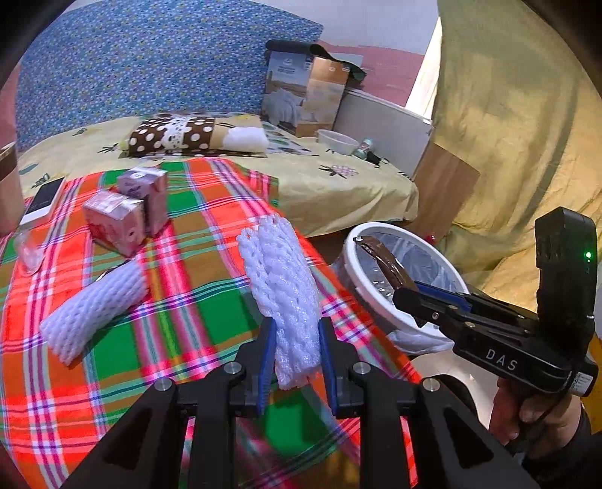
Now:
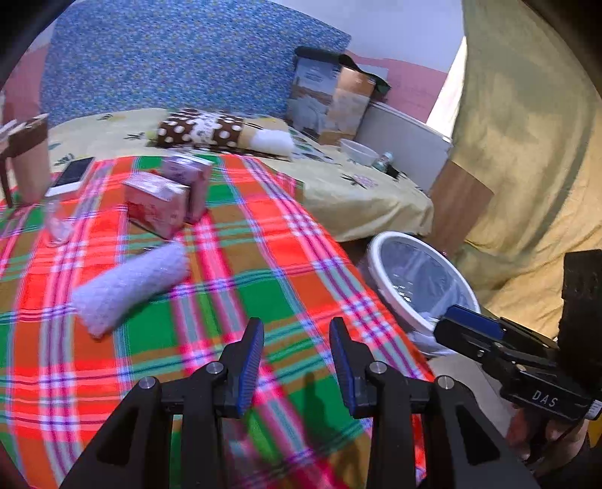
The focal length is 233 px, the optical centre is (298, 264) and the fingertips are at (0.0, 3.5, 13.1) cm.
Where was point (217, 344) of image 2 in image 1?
[179, 364]
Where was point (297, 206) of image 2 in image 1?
[265, 206]
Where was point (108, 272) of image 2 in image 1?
[71, 299]
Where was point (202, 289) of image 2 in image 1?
[162, 307]
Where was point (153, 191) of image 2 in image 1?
[109, 210]
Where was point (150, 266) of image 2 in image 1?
[107, 289]
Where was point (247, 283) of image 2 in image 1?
[207, 296]
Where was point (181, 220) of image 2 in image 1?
[141, 236]
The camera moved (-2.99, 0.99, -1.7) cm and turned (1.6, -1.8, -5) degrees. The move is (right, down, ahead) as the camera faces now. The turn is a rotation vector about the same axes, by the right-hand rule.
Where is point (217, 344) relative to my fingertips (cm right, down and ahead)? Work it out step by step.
In image 1: (179, 364)
Lens distortion: too large to triangulate
Depth: about 16.3 cm
Right of the camera: about -6.2 cm
Down from the camera: about 6.2 cm
Offset = (right, down, depth) - fingertips = (-6.2, 6.2, 16.3) - (0.0, 3.5, 13.1) = (-6.2, 2.7, 3.2) cm
Would closing now pinch that exact spot? no
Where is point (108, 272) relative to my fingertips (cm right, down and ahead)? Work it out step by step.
In image 1: (71, 299)
Lens distortion: too large to triangulate
Depth: about 13.4 cm
Right of the camera: about -14.5 cm
Down from the camera: about 0.6 cm
Offset = (right, down, depth) - fingertips = (-14.5, 0.6, 13.4) - (0.0, 3.5, 13.1) = (-14.5, -2.9, 0.3) cm
Would closing now pinch that exact spot? no
